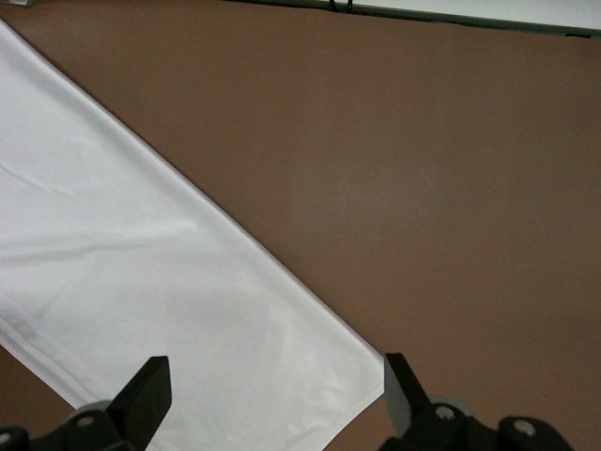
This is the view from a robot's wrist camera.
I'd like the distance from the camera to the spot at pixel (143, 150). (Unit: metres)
0.533 m

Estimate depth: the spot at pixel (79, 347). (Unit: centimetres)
53.9 cm

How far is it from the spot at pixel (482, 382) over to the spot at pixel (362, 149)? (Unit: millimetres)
386 mm

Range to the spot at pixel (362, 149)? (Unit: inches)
20.8 in

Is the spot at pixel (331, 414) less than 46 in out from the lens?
Yes

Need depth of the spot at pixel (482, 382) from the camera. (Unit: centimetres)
53.2 cm

